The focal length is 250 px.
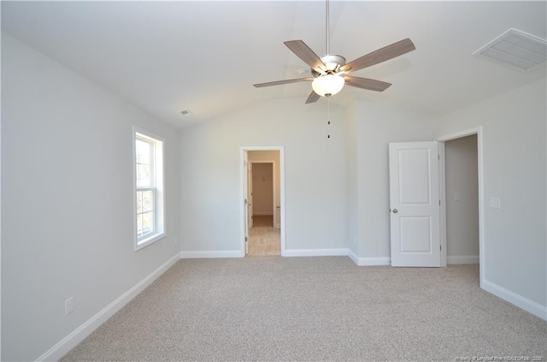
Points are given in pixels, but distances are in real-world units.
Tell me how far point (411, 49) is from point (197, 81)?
2.27 m

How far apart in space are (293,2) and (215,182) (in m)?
3.18

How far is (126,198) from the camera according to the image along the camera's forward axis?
2906 mm

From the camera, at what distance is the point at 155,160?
3838 mm

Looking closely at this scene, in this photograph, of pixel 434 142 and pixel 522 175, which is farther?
pixel 434 142

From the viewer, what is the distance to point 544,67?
7.52 ft

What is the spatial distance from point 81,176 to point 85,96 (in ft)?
2.39

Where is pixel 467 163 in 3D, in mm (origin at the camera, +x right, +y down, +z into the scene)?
(3084, -286, 4020)

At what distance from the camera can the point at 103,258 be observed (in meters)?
2.49

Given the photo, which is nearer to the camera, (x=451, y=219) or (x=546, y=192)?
(x=546, y=192)

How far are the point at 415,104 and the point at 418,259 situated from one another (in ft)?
7.70

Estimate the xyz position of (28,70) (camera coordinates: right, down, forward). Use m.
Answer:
(-1.70, -0.77, 1.75)

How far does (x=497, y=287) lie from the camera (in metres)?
2.91

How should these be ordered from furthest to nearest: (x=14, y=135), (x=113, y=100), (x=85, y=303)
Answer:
(x=113, y=100) > (x=85, y=303) > (x=14, y=135)

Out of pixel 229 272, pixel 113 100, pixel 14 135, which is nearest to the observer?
pixel 14 135

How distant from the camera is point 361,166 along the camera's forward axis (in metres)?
4.08

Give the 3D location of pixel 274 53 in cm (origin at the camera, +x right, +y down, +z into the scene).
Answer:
(1, -134, 266)

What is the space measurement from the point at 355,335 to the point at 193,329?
1.44 m

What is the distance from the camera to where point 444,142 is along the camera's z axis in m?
3.98

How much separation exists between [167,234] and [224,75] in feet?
8.49

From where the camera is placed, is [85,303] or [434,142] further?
[434,142]

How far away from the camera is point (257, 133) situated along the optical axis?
455cm

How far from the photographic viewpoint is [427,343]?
208 cm
